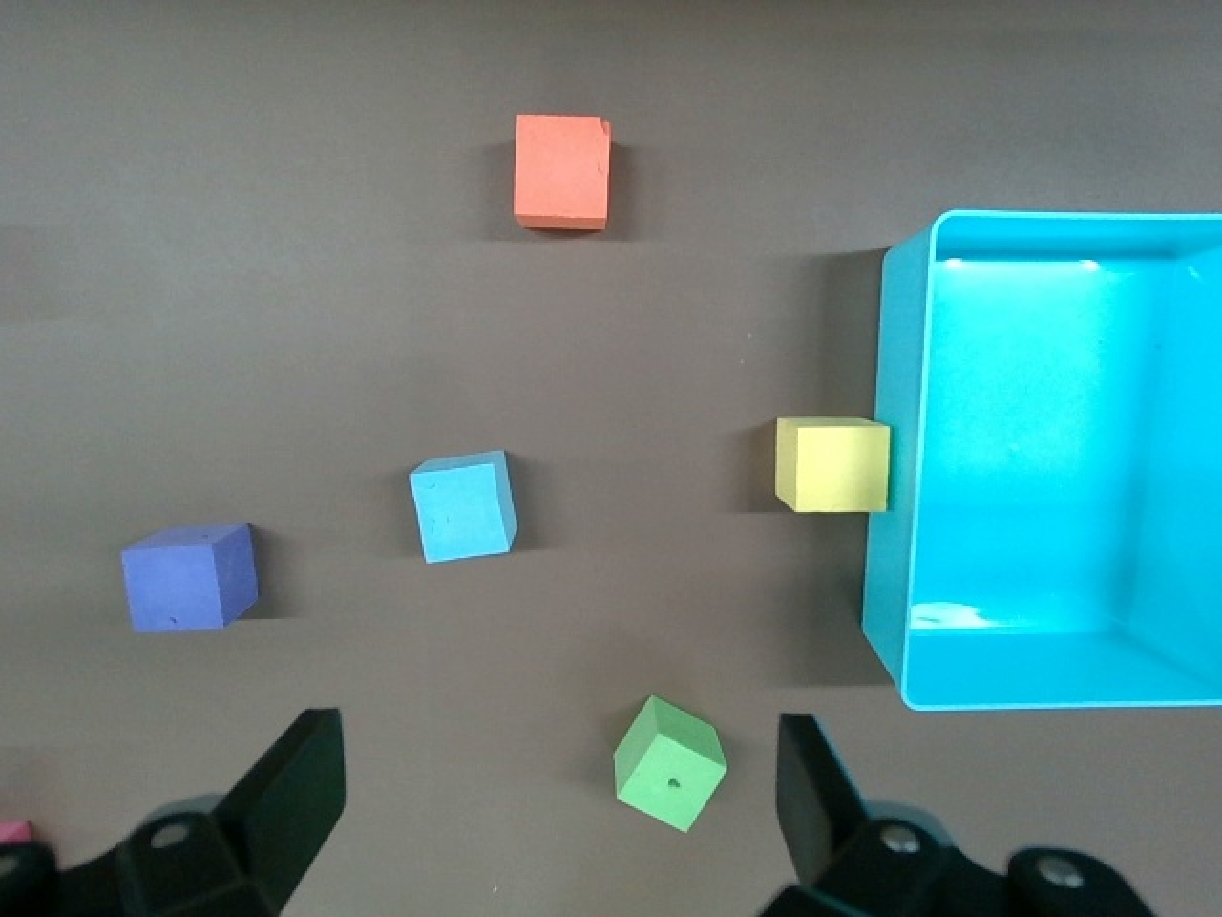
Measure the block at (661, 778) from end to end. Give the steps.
True size: about 7.9 cm
Opposite edges: (643, 813), (694, 717)
Size in the image = sqrt((694 - 643)^2 + (813 - 717)^2) = 109 px
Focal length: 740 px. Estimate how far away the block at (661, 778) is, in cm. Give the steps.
Depth = focal length * true size / size in the image = 740 * 7.9 / 109 = 53.6 cm
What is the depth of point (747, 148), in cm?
52.0
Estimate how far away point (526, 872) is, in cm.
61.0
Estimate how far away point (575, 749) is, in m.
0.59
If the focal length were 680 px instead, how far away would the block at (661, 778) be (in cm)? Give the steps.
Depth = focal length * true size / size in the image = 680 * 7.9 / 109 = 49.3 cm
